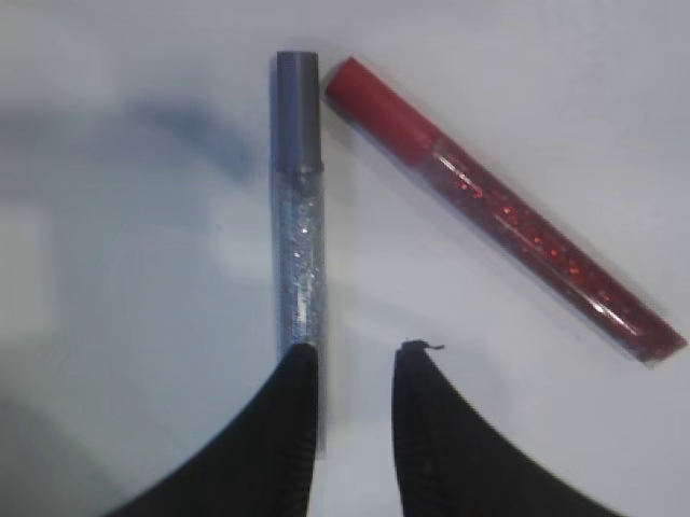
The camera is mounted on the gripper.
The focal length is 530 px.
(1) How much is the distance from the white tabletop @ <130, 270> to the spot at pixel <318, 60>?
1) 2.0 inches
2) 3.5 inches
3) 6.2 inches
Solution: 2) 3.5 inches
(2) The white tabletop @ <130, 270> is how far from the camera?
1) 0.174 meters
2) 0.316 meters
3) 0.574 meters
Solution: 1) 0.174 meters
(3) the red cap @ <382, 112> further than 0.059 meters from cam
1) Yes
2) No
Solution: 1) Yes
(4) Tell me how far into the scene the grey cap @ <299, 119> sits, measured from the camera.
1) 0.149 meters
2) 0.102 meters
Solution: 1) 0.149 meters
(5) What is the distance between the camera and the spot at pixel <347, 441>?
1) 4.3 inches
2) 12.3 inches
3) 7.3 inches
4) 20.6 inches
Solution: 3) 7.3 inches
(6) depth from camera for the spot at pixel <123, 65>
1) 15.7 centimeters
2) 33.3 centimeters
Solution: 1) 15.7 centimeters
